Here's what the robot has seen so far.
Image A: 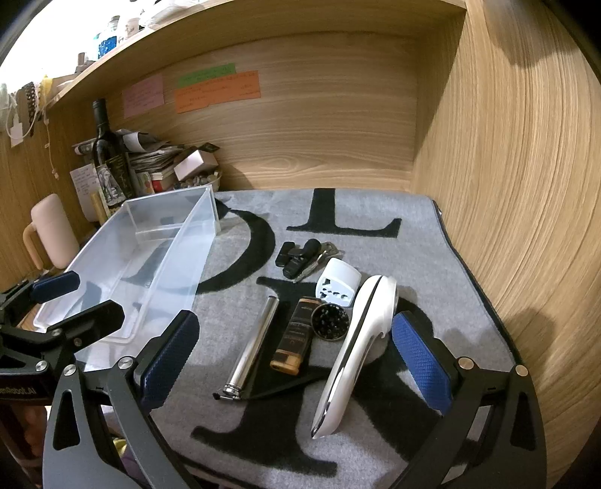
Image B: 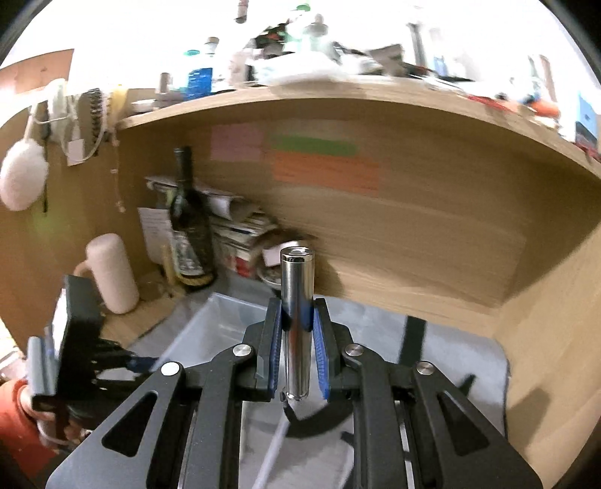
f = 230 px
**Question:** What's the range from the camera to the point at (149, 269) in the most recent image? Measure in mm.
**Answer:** From where the picture was taken, the point at (149, 269) in the most recent image is about 497 mm away.

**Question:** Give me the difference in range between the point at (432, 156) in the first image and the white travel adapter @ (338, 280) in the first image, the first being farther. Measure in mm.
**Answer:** The distance from the camera to the point at (432, 156) in the first image minus the distance to the white travel adapter @ (338, 280) in the first image comes out to 118 mm.

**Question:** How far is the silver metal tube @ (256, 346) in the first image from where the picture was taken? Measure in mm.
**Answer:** Judging by eye, the silver metal tube @ (256, 346) in the first image is 180 mm from the camera.

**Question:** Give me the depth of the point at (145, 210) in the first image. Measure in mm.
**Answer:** Seen from the camera, the point at (145, 210) in the first image lies at a depth of 322 mm.

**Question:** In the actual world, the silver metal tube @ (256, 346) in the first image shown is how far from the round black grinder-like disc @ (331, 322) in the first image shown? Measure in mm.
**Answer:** The distance separating the silver metal tube @ (256, 346) in the first image shown and the round black grinder-like disc @ (331, 322) in the first image shown is roughly 68 mm.

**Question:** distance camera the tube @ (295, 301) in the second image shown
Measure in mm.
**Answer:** Looking through the camera, the tube @ (295, 301) in the second image shown is about 109 mm away.

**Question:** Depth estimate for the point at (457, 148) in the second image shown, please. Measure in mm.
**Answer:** Measured from the camera, the point at (457, 148) in the second image shown is 282 mm away.

